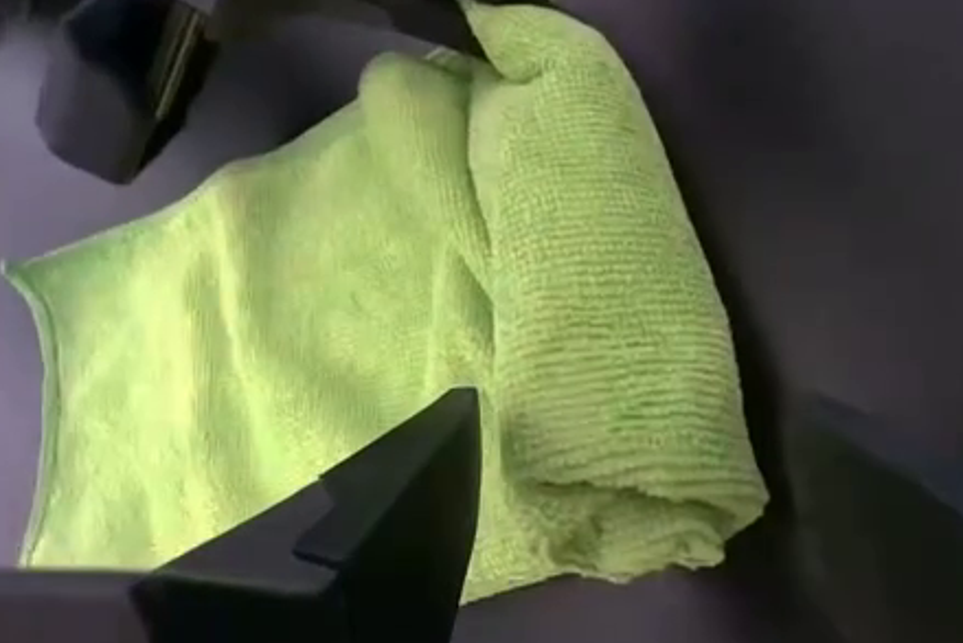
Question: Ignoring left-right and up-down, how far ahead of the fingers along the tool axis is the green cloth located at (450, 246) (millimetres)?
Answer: Along the tool axis, the green cloth located at (450, 246) sits beyond the tool tip by 69 mm.

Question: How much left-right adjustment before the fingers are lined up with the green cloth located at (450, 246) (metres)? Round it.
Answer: The lateral shift required before the jaws line up with the green cloth located at (450, 246) is 0.04 m left.

